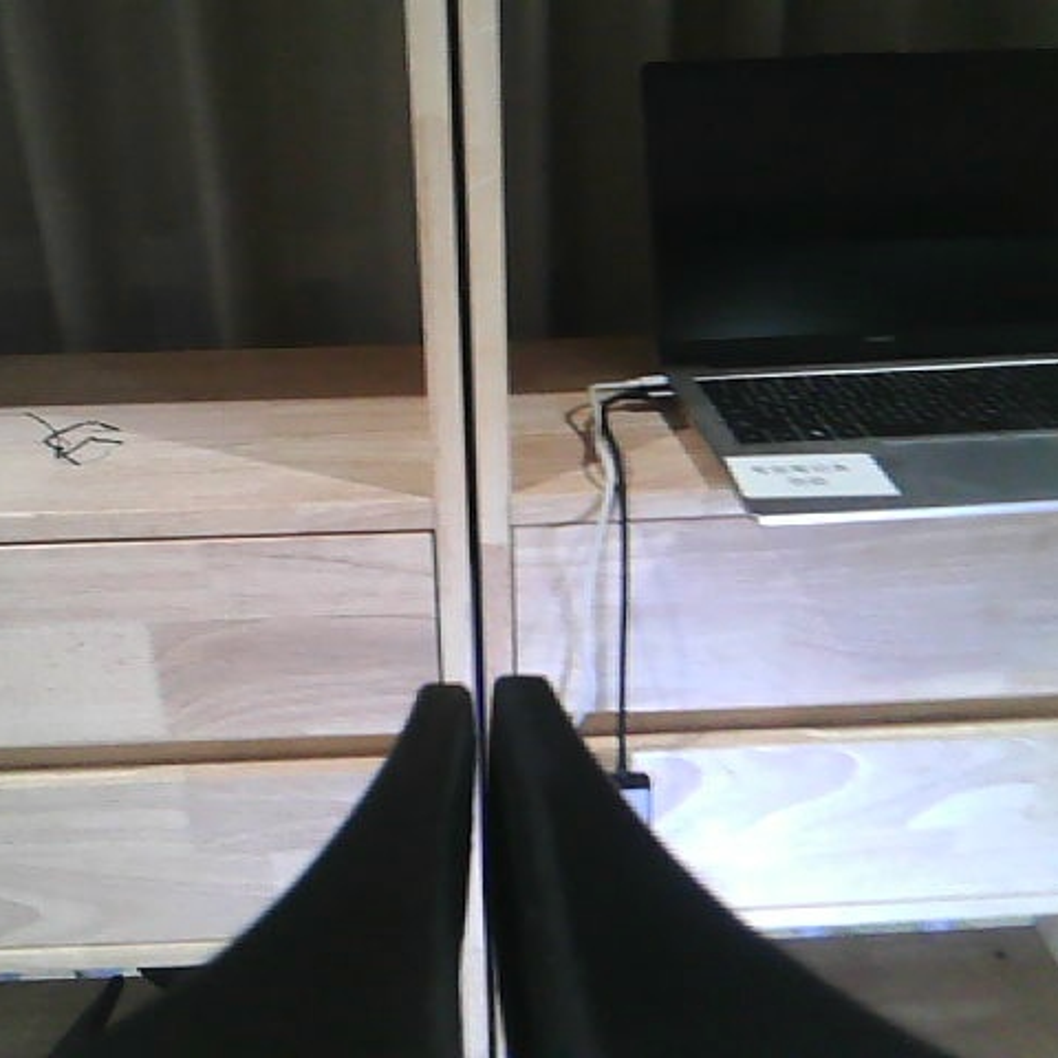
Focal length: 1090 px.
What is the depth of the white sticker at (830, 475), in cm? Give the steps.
True span ≈ 8.2 cm
Endpoints: (735, 478), (887, 474)
Span in the image = √((887 − 735)² + (478 − 474)²) = 152 px
Depth = focal length × true span / span in the image = 1090 × 8.2 / 152 = 58.8 cm
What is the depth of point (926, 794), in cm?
69.5
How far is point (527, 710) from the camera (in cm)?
10.8
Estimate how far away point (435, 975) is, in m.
0.067
